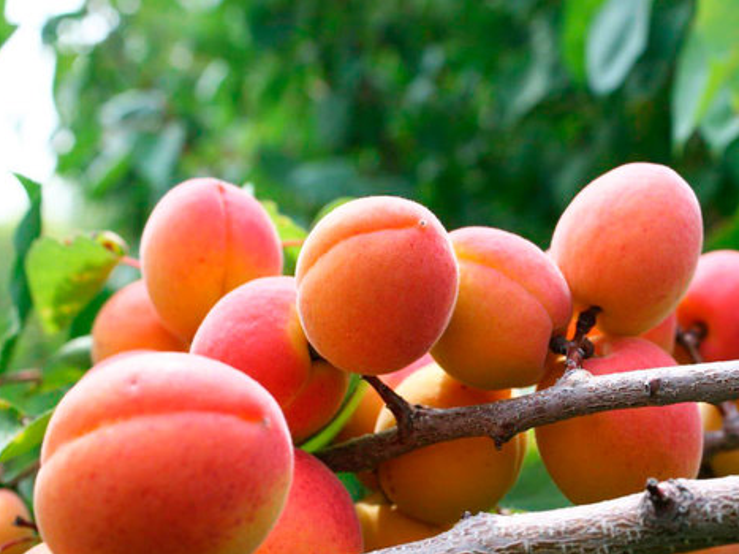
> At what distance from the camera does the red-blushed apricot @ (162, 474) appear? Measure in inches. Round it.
Looks like 10 in.
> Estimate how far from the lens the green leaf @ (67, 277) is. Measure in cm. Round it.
I'd say 42 cm.
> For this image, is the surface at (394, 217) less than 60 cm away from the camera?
Yes.
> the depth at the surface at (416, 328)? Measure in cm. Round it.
Approximately 29 cm.
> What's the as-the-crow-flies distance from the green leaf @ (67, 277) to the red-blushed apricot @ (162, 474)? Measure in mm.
The distance is about 186 mm.
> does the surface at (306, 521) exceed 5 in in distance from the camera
Yes.
